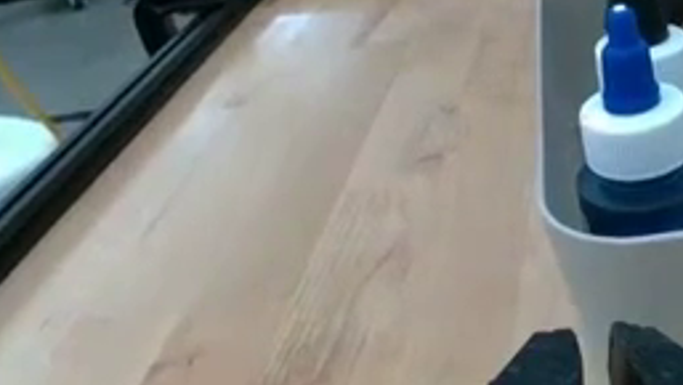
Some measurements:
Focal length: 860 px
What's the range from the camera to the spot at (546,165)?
~230 mm
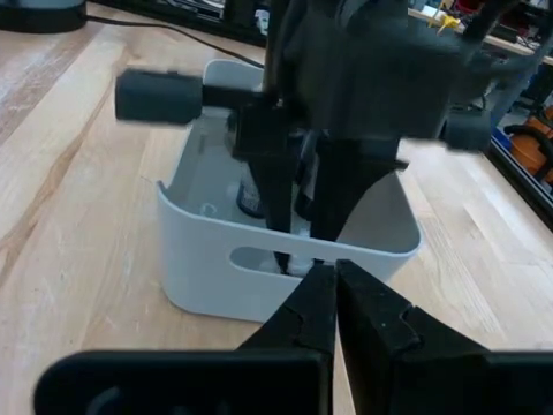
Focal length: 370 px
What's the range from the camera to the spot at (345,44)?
~122 mm
